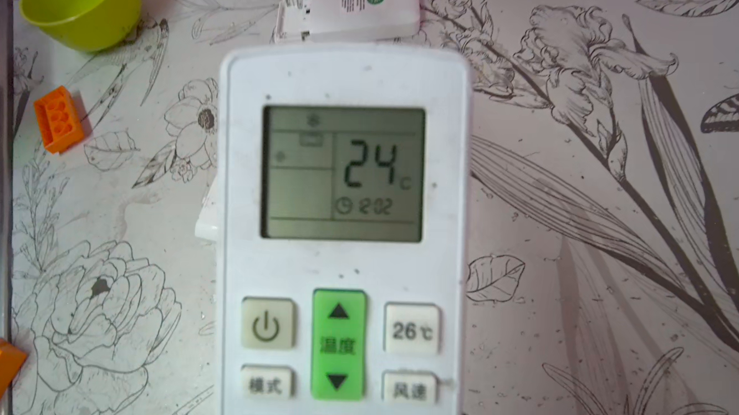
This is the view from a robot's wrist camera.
In camera terms, the target is the white remote control at x=346, y=122: what left/right, up/down and forward/back move should the display at x=342, y=157 make to get there? Report lengths in centimetres.
Right 0.1 centimetres, up 0.7 centimetres and back 0.0 centimetres.
Is the display too wide for a parallel gripper with a 1.7 centimetres stroke?
1. No 2. Yes
2
